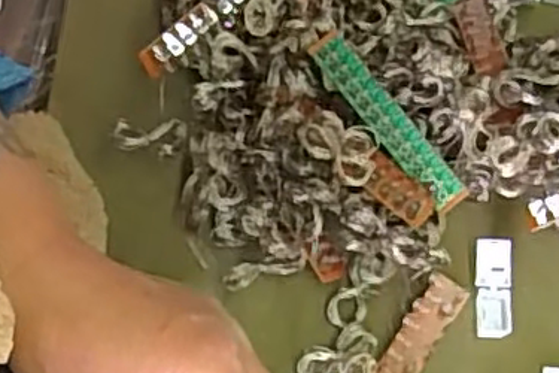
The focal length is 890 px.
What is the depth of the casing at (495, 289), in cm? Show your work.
Edges: (493, 237), (492, 340)
True size ≈ 5.9 cm
Size in the image = sqrt((493 - 492)^2 + (340 - 237)^2) = 103 px
Depth = focal length * true size / size in the image = 890 * 5.9 / 103 = 51.0 cm
